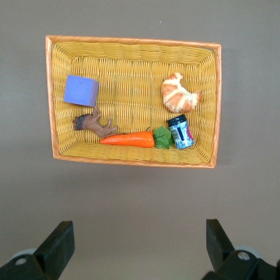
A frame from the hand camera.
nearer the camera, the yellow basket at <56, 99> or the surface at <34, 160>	The yellow basket at <56, 99>.
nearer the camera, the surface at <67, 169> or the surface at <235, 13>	The surface at <235, 13>.
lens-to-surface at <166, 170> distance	60 cm.
